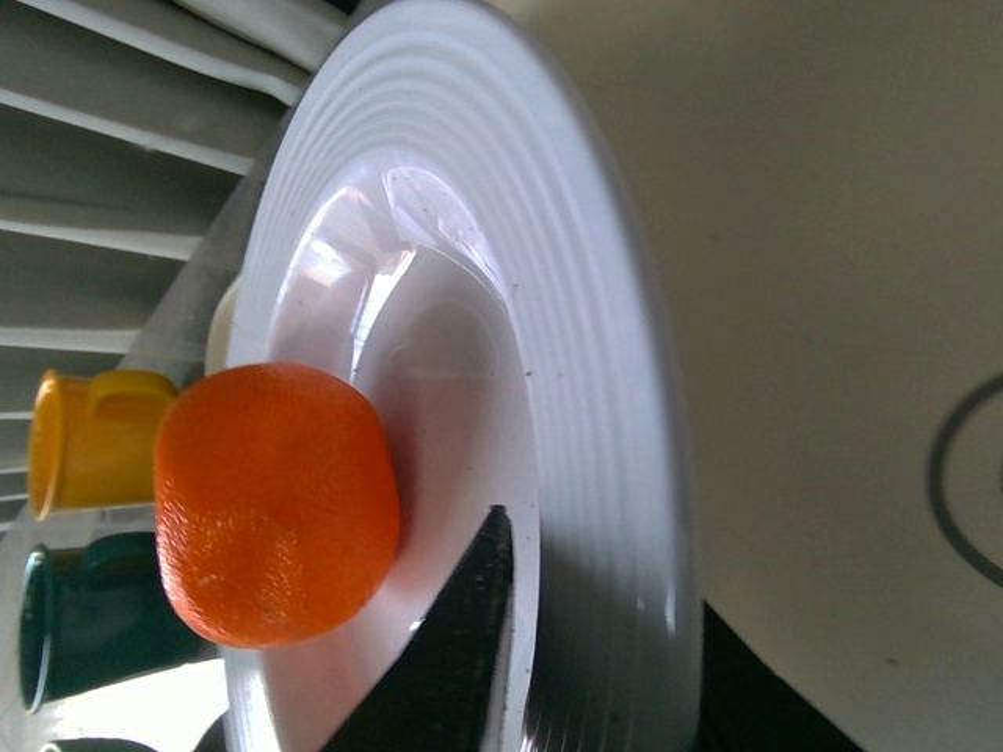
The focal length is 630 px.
The side of the image the plate at (447, 257) must move toward to reach the orange at (276, 489) is the left.
The way the orange at (276, 489) must go, vertically in the frame, to land at the plate at (447, 257) is up.
